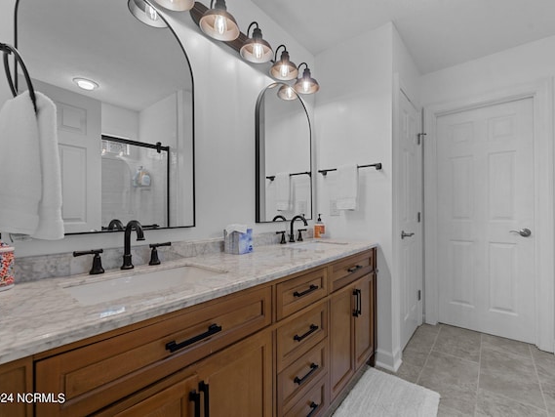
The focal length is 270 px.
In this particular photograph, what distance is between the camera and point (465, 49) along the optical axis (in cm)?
233

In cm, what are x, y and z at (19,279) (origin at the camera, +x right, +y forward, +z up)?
(-87, 96, -24)

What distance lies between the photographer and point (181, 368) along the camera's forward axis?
781 millimetres

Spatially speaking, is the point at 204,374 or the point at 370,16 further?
the point at 370,16

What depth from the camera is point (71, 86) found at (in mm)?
1108

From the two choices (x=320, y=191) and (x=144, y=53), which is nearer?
(x=144, y=53)

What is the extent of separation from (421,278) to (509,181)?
1191 millimetres

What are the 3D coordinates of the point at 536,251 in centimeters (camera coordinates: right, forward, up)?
(217, 219, -36)

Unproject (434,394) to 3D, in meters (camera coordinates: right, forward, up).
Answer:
(0.98, 1.65, -1.15)

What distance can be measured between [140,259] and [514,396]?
7.55 feet

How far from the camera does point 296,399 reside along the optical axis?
121 cm

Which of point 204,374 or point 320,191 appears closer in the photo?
point 204,374

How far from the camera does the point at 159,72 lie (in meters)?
1.39

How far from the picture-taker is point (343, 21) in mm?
2013

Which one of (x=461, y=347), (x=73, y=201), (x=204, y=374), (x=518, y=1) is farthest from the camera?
(x=461, y=347)

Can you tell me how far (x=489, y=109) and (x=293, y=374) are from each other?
2.78 m

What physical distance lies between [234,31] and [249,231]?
110 cm

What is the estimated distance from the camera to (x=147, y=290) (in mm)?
1160

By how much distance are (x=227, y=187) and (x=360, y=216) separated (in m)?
1.09

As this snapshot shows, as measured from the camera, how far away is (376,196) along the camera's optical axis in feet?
6.76

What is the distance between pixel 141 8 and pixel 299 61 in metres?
1.32

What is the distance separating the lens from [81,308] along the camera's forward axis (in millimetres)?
708

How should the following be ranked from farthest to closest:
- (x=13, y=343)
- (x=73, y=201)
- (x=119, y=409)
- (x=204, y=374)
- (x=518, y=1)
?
1. (x=518, y=1)
2. (x=73, y=201)
3. (x=204, y=374)
4. (x=119, y=409)
5. (x=13, y=343)
